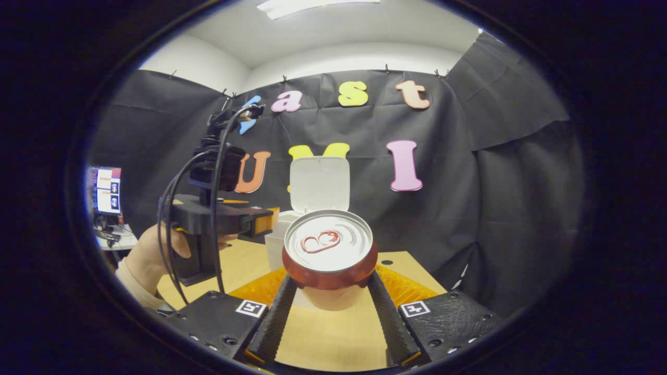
(1) whats closer to the camera the surface at <315, 138> or the pop can near <329, 254>
Solution: the pop can near <329, 254>
(2) Verify: the surface at <300, 70> has smaller depth from the camera than the surface at <297, 268>.
Solution: no
(3) What is the distance between the camera and the surface at <282, 311>?
Solution: 7.5 cm
(4) closest to cam between the surface at <276, 190> and the surface at <459, 180>?
Solution: the surface at <459, 180>
